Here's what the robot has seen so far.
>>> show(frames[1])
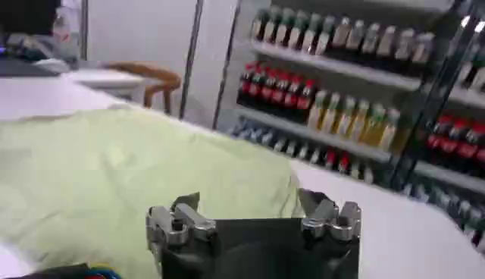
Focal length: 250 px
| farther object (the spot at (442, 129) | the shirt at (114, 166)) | spot at (442, 129) |
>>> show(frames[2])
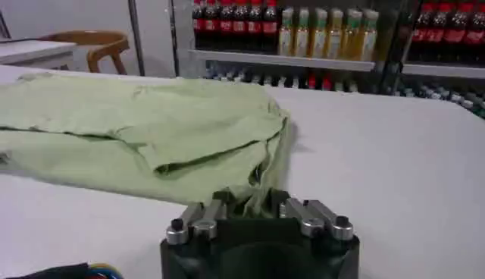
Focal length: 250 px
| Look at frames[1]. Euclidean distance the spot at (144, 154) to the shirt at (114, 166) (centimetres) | 6 |
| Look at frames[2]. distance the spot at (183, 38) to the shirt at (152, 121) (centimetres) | 103 |
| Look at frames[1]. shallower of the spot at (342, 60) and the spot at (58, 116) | spot at (58, 116) |
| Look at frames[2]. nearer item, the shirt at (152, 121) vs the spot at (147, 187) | spot at (147, 187) |
